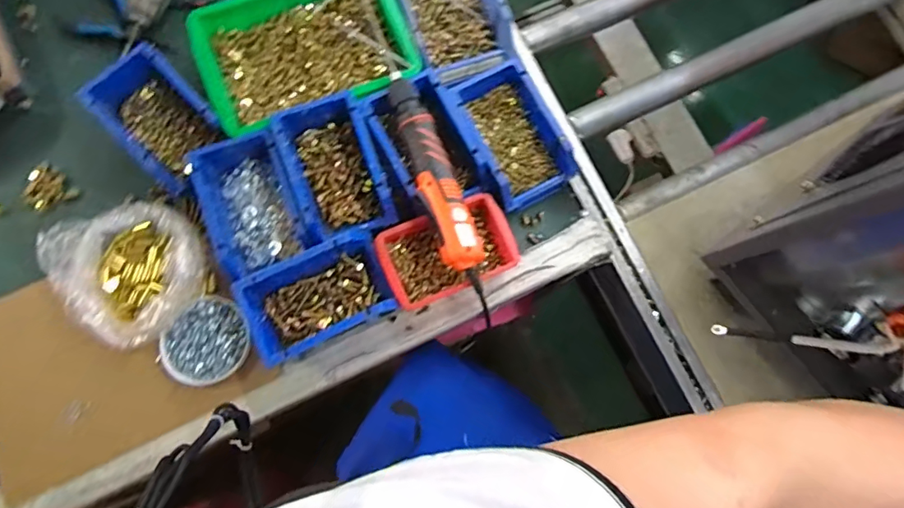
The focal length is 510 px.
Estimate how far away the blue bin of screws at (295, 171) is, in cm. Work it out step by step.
Endpoints: (322, 98), (373, 231)
Actual size ≈ 17.0 cm
Size in pixels = √((373 − 322)² + (231 − 98)²) = 142 px
Depth = focal length × actual size ÷ size in pixels = 510 × 17.0 ÷ 142 = 61.1 cm
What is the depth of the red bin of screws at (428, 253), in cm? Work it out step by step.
Endpoints: (384, 277), (508, 222)
Actual size ≈ 16.2 cm
Size in pixels = √((508 − 384)² + (277 − 222)²) = 136 px
Depth = focal length × actual size ÷ size in pixels = 510 × 16.2 ÷ 136 = 60.8 cm
